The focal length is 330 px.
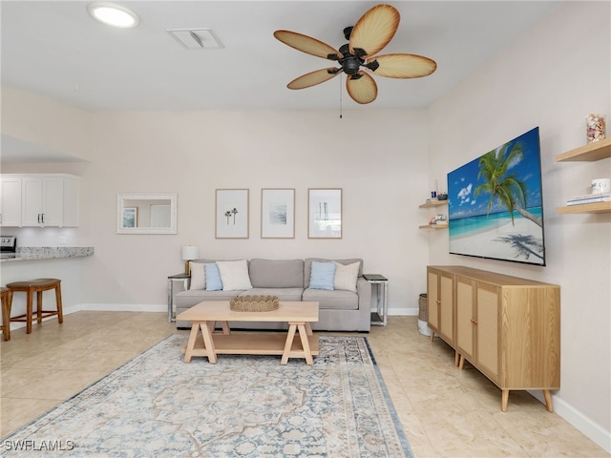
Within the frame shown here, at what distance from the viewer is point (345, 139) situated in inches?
195

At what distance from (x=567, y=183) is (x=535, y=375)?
1322 mm

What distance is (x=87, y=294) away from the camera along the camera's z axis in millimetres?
5141

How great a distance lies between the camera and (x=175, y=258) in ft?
16.5

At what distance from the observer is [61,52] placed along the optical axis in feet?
10.7

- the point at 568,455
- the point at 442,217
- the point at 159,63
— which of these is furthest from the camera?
the point at 442,217

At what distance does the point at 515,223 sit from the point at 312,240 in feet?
9.33

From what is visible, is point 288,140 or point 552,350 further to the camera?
point 288,140

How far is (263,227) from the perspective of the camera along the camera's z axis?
16.4 ft

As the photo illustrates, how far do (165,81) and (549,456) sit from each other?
15.9ft

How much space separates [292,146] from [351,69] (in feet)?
8.16

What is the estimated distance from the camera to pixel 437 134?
4488 millimetres

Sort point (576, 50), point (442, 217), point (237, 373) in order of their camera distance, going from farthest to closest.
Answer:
1. point (442, 217)
2. point (237, 373)
3. point (576, 50)

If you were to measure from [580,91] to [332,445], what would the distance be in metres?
2.69

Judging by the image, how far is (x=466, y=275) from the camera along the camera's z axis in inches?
112

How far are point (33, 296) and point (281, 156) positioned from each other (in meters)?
3.95

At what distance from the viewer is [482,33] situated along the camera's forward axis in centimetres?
286

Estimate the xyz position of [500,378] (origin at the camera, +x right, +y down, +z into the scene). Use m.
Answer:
(1.34, 1.03, 2.23)

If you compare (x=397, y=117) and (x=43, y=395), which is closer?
(x=43, y=395)

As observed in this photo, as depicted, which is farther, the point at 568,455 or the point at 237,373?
the point at 237,373

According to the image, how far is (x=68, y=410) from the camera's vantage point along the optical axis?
222 centimetres

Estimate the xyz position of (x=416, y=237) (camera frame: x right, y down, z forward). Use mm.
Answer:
(1667, 122, 4871)

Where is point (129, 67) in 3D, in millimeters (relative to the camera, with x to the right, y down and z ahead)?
(-1952, -1793, 3602)
